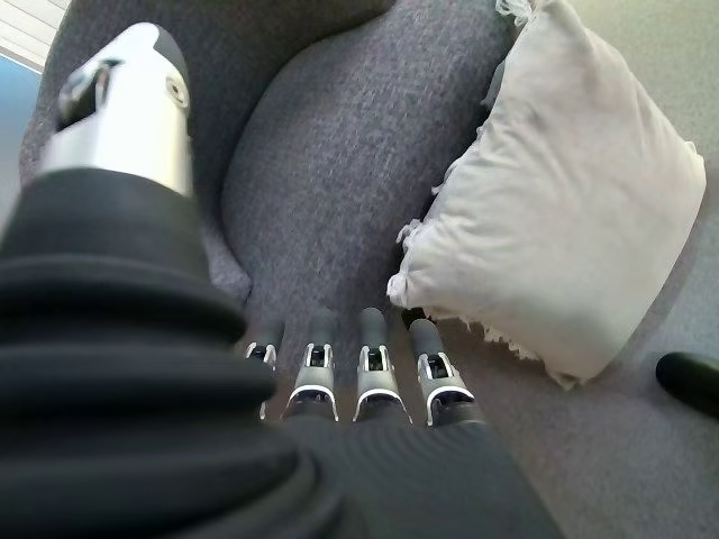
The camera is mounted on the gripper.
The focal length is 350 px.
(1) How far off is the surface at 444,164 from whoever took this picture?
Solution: About 0.456 m from the camera.
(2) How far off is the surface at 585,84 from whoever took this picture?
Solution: About 0.389 m from the camera.
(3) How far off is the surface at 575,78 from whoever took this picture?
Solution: About 0.390 m from the camera.
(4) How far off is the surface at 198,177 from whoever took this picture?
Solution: About 0.779 m from the camera.
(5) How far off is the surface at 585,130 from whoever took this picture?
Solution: About 0.390 m from the camera.
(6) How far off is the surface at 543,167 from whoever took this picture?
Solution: About 0.391 m from the camera.
